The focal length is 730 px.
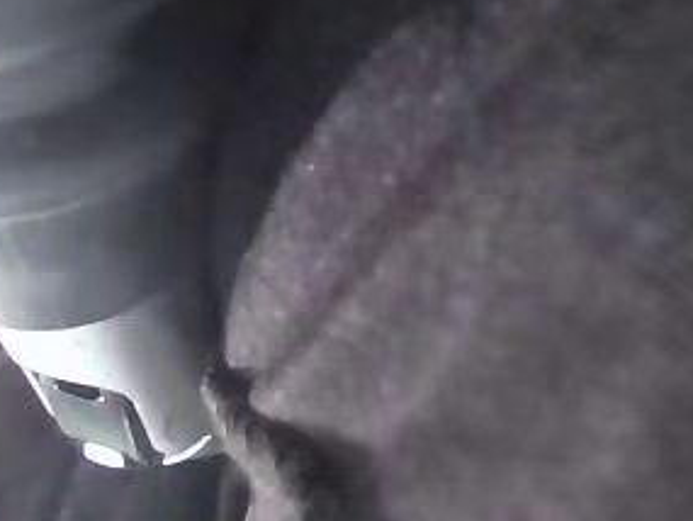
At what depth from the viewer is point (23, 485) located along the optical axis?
0.390 ft

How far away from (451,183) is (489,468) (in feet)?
0.066

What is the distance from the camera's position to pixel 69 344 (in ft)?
0.241

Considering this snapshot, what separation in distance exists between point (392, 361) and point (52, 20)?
0.036m

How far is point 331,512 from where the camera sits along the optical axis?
0.059 metres

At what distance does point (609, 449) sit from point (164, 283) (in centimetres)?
5.7

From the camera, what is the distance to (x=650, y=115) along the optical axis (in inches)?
2.86

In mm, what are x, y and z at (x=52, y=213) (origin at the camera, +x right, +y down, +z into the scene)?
(-26, -4, 63)

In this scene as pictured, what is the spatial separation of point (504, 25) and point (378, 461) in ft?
0.113

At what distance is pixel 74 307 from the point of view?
70 mm

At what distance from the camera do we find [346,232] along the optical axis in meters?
0.060

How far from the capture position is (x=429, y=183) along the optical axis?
5.6 cm

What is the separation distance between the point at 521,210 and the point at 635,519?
0.059 meters

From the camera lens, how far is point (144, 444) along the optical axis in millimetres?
93

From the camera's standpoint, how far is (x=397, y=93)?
58mm

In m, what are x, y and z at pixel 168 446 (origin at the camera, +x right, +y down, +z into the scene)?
(-0.022, 0.023, 0.093)

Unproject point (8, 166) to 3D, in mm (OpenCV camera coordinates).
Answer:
(-29, -8, 60)

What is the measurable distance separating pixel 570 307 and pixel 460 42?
0.021 meters
